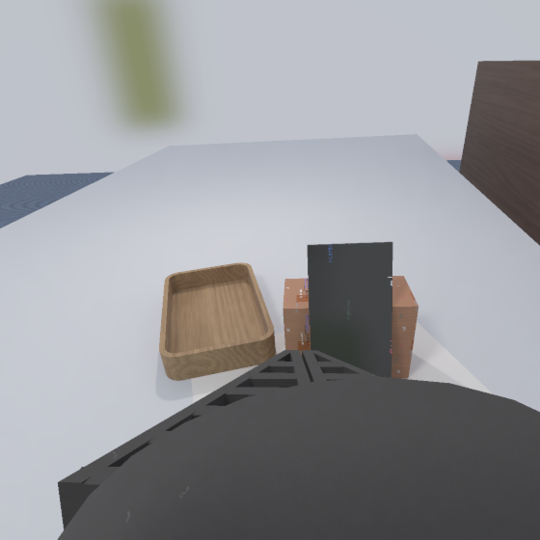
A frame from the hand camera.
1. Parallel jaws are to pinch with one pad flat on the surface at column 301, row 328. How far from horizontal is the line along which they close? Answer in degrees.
0
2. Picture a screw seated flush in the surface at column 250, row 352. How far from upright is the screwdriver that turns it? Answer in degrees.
90
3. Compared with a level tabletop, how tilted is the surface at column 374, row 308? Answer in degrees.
71
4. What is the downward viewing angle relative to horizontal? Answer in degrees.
28
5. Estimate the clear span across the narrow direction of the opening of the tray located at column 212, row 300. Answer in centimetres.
11.3
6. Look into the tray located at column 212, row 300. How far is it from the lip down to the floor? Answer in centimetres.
2.7
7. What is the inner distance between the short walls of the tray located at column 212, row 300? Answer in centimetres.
17.7
